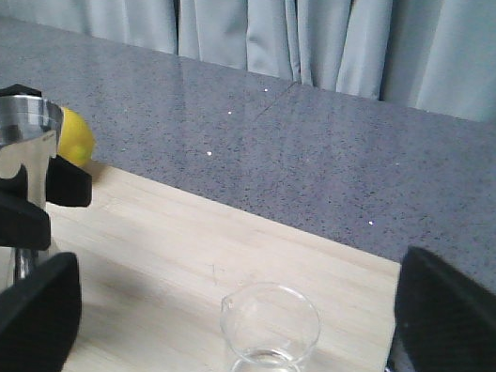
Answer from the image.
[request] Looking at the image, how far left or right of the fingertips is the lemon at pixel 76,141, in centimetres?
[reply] left by 14.1 cm
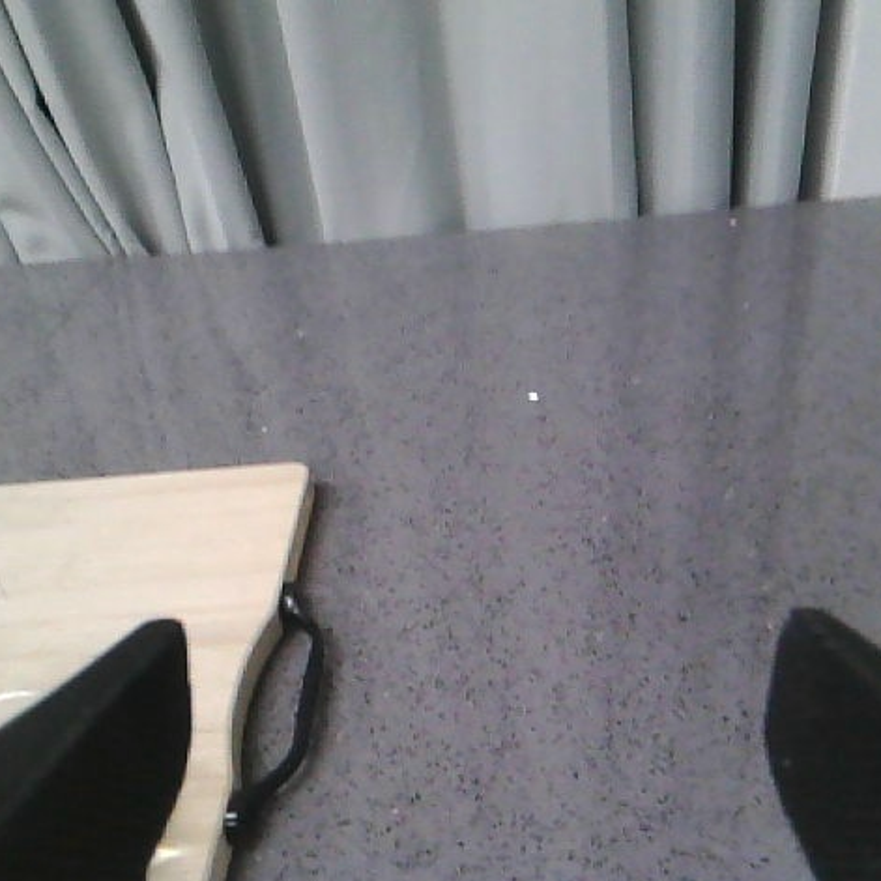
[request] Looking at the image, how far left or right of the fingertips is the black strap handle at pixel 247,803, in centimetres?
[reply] left by 8.1 cm
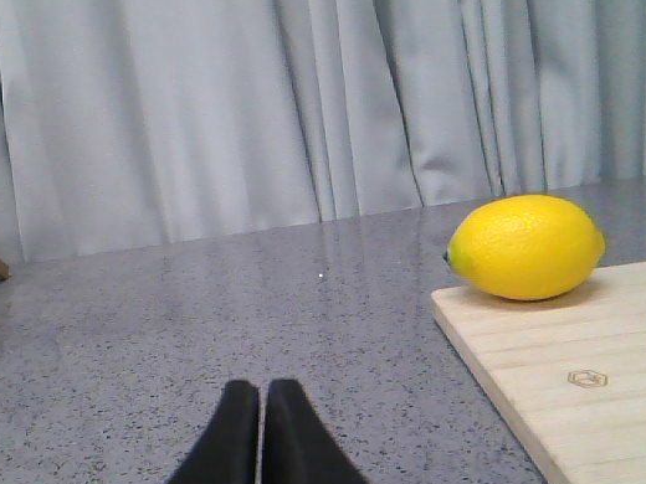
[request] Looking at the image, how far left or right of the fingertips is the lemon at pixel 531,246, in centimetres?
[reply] right by 15.7 cm
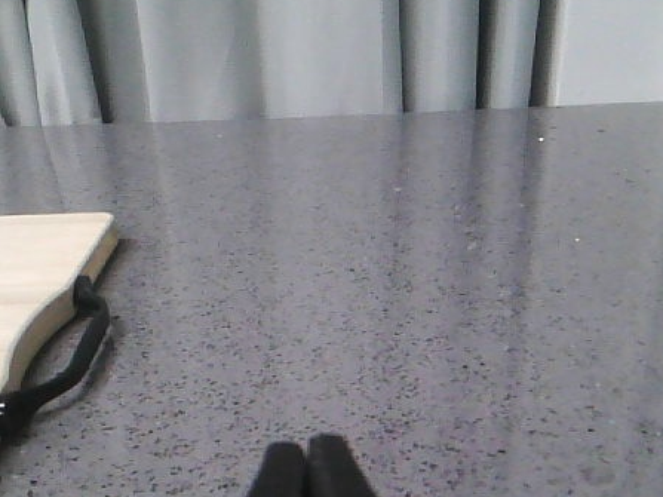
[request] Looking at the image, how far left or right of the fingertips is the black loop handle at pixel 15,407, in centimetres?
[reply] left by 10.4 cm
